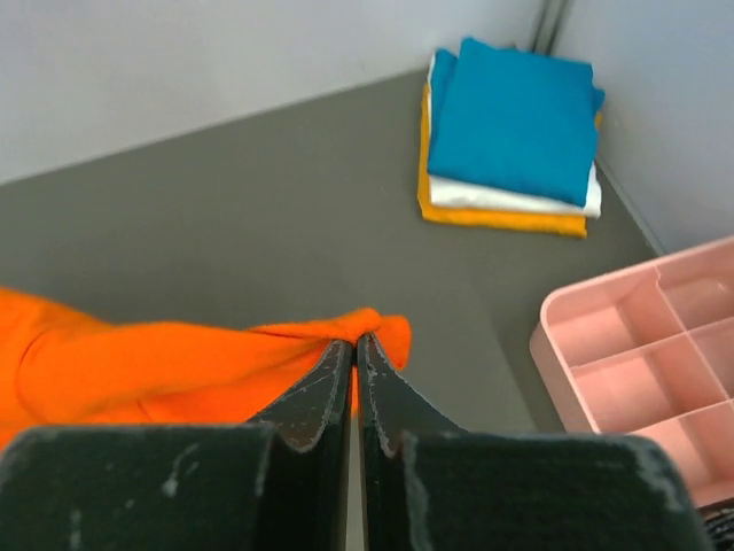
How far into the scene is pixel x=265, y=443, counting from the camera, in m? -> About 0.03m.
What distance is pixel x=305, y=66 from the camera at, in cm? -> Maybe 57cm.
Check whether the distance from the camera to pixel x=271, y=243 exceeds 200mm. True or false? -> True
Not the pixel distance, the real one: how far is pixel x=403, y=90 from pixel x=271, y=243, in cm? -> ~28cm
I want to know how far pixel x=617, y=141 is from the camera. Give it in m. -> About 0.56m from the camera.
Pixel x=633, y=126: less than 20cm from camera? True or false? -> False
